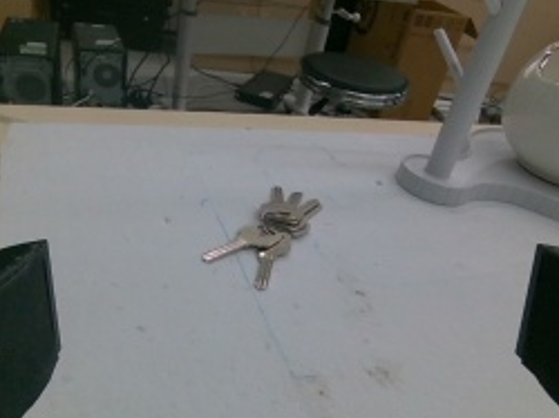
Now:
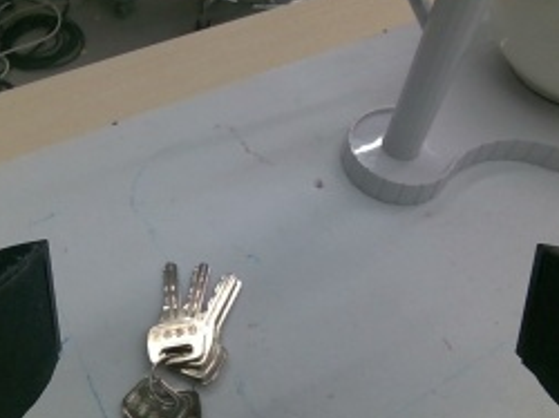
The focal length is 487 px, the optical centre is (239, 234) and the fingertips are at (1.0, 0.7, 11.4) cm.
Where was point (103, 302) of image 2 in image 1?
[232, 190]
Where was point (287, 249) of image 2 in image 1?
[354, 201]
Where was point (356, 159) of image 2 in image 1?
[406, 168]
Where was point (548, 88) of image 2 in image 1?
[540, 165]
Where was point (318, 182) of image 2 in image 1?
[378, 181]
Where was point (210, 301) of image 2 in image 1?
[302, 205]
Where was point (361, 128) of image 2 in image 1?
[411, 159]
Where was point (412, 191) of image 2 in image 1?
[443, 192]
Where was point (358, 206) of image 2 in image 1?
[405, 197]
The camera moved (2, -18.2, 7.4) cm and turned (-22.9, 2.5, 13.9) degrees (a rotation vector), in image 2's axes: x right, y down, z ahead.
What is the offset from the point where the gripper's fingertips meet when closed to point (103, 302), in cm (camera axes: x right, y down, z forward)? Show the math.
Same point in image 1: (232, 190)
Lens distortion: small
Without the rotation = (232, 190) rotated by (22.9, -2.5, -13.9) degrees = (171, -17)
Parallax in y = -17 - 302 = -319 px
Pixels from centre = -17 - 234 = -251 px
Depth = (focal length * move down - pixels from centre * move ahead) / parallax = (487 * (-18.2) - (-251) * 7.4) / (-319) = (-8863.4 - (-1857.4)) / (-319) = -7006 / (-319) = 22.0 cm
Right of the camera = (x - centre x) * depth / focal length = (103 - 239) * 22.0 / 487 = -6.1 cm
Down from the camera = (y - centre y) * depth / focal length = (302 - 234) * 22.0 / 487 = 3.1 cm
From the fingertips = (right, down, depth) - fingertips = (-6.1, 3.1, 22.0) - (1.0, 0.7, 11.4) = (-7.1, 2.4, 10.6) cm
Between the fingers? no
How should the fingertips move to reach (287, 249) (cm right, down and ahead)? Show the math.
Same point in image 1: (354, 201)
Lens distortion: small
Without the rotation = (354, 201) rotated by (22.9, -2.5, -13.9) degrees = (307, -37)
Parallax in y = -37 - 249 = -286 px
Pixels from centre = -37 - 234 = -271 px
Depth = (focal length * move down - pixels from centre * move ahead) / parallax = (487 * (-18.2) - (-271) * 7.4) / (-286) = (-8863.4 - (-2005.4)) / (-286) = -6858 / (-286) = 24.0 cm
Right of the camera = (x - centre x) * depth / focal length = (287 - 239) * 24.0 / 487 = 2.4 cm
Down from the camera = (y - centre y) * depth / focal length = (249 - 234) * 24.0 / 487 = 0.7 cm
From the fingertips = (right, down, depth) - fingertips = (2.4, 0.7, 24.0) - (1.0, 0.7, 11.4) = (1.4, 0.0, 12.6) cm
Between the fingers? no
